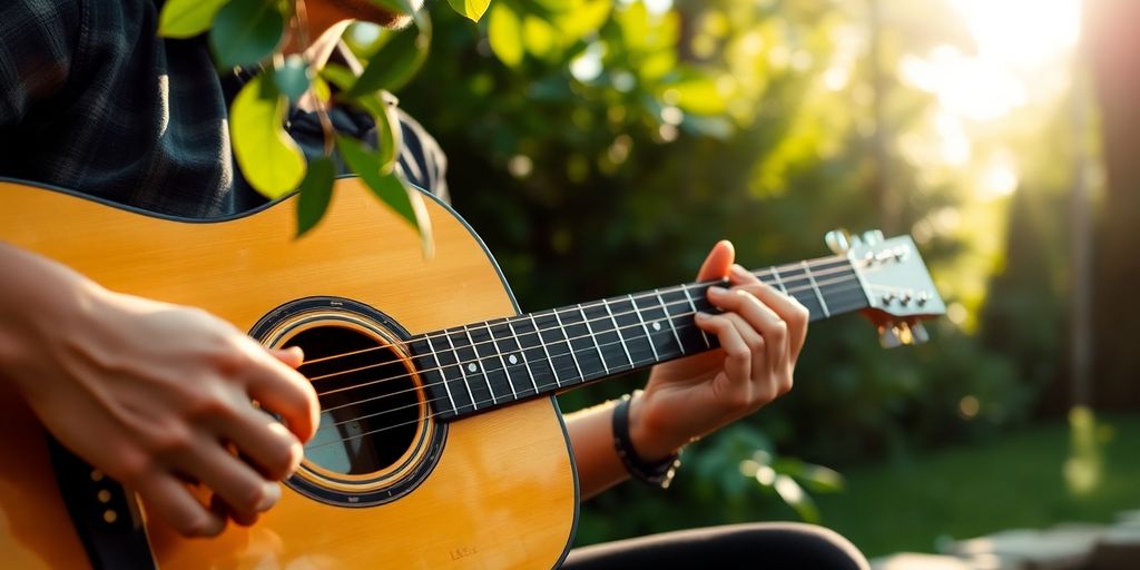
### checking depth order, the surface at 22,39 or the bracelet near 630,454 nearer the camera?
the surface at 22,39

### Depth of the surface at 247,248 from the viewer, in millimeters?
about 881 millimeters

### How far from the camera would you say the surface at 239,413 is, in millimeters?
about 725 millimeters

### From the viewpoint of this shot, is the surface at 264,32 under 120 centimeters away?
yes

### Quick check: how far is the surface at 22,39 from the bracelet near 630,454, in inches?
about 19.8 inches

